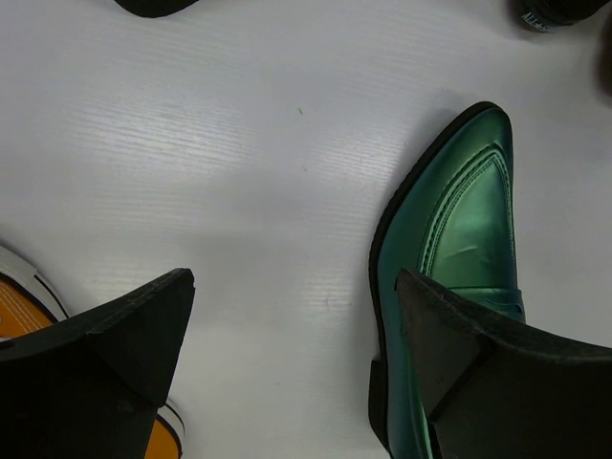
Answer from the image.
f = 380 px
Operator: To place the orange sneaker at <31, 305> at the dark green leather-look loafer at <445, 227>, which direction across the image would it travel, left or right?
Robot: right
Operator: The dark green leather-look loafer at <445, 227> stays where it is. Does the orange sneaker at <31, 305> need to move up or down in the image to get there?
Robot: up
